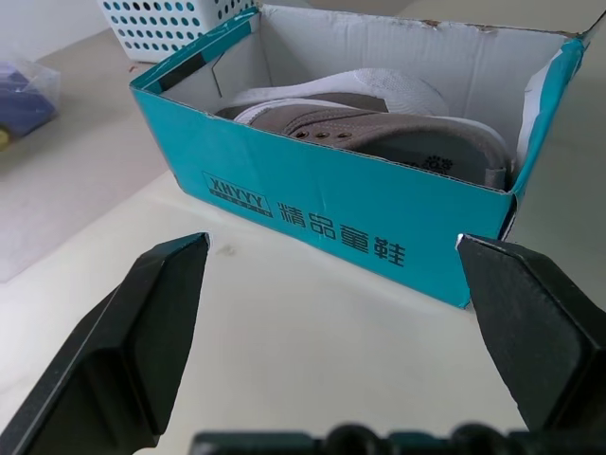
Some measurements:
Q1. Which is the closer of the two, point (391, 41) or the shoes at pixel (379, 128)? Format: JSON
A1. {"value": "shoes at pixel (379, 128)"}

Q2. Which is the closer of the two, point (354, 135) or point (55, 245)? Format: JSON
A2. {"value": "point (354, 135)"}

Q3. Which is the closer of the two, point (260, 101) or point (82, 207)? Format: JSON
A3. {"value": "point (260, 101)"}

